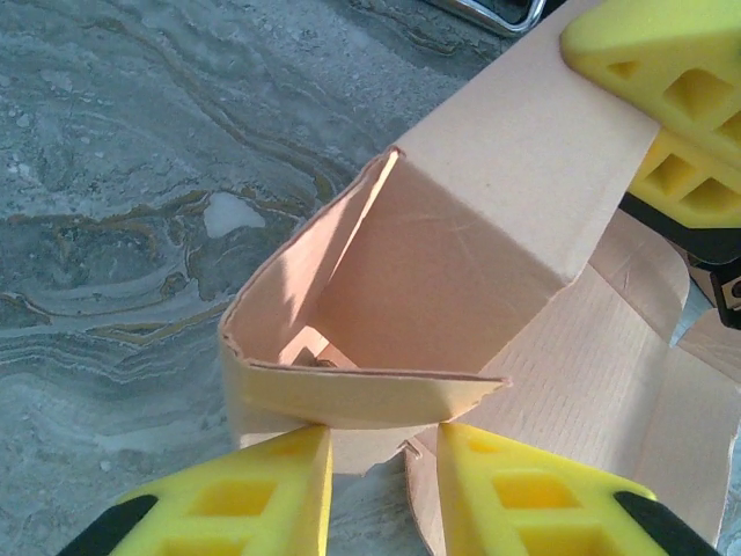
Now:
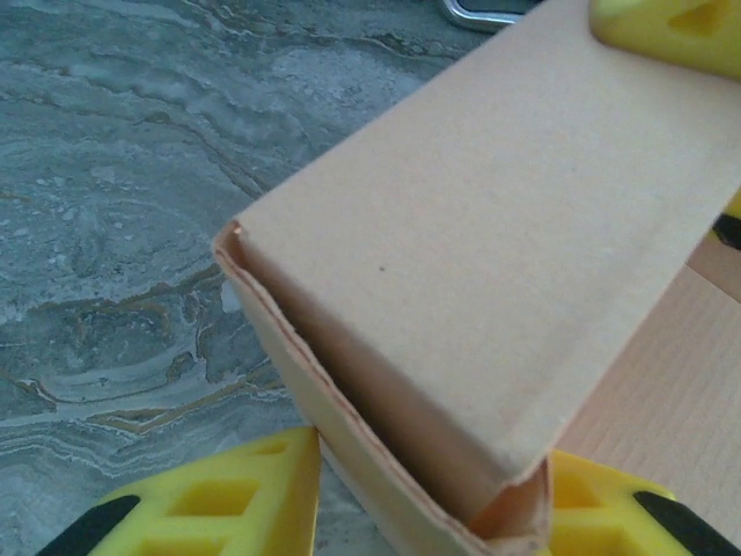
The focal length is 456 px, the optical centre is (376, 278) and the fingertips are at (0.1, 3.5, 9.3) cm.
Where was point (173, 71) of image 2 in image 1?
out of view
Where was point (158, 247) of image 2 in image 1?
[133, 168]
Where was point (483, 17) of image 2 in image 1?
out of view
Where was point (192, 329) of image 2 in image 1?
[180, 251]
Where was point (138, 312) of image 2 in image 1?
[122, 231]
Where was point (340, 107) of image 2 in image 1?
[299, 49]
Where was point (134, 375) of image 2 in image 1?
[128, 292]
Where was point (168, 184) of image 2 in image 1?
[134, 103]
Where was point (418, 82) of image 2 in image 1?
[367, 38]
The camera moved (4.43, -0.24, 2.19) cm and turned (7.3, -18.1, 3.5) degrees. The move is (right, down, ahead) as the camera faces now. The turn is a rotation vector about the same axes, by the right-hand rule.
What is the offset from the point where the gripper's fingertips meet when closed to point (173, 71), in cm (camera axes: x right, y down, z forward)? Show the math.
Same point in image 1: out of view, so can't triangulate
Estimated depth ≈ 20.4 cm
Right of the camera ≈ -9.2 cm
Down from the camera ≈ -9.4 cm
Offset = (right, down, depth) - fingertips = (-9.2, -9.4, 20.4) - (0.1, 3.5, 9.3) = (-9.3, -12.9, 11.1) cm
Between the fingers? no
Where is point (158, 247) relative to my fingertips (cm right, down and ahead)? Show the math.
Same point in image 1: (133, 168)
Lens distortion: small
With the camera's turn undone = (133, 168) rotated by (-7.3, 18.1, -3.5) degrees = (295, 246)
Disparity in x = 295 - 158 = 137 px
Pixels from centre = 295 - 376 = -81 px
Depth = (focal length · move right - pixels from centre · move ahead) / disparity = (456 · 4.43 - (-81) · 2.19) / 137 = (2020.08 - (-177.39)) / 137 = 2197.47 / 137 = 16.0 cm
Right of the camera = (x - centre x) · depth / focal length = (158 - 376) · 16.0 / 456 = -7.6 cm
Down from the camera = (y - centre y) · depth / focal length = (247 - 278) · 16.0 / 456 = -1.1 cm
Offset = (right, down, depth) - fingertips = (-7.6, -1.1, 16.0) - (0.1, 3.5, 9.3) = (-7.7, -4.6, 6.7) cm
Between the fingers? no
